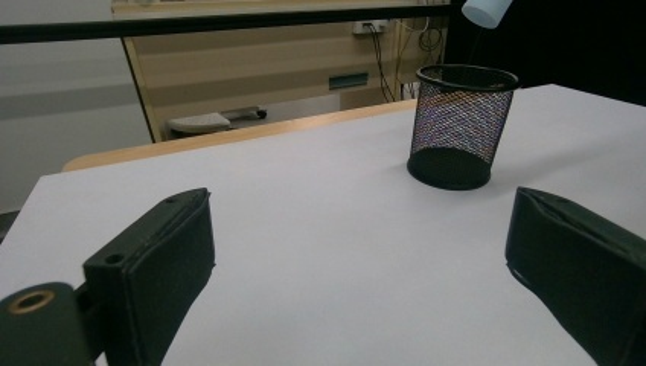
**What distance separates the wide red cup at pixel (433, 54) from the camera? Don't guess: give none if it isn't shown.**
none

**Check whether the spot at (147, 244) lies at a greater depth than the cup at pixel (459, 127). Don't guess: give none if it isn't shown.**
no

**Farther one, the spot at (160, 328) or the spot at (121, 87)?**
the spot at (121, 87)

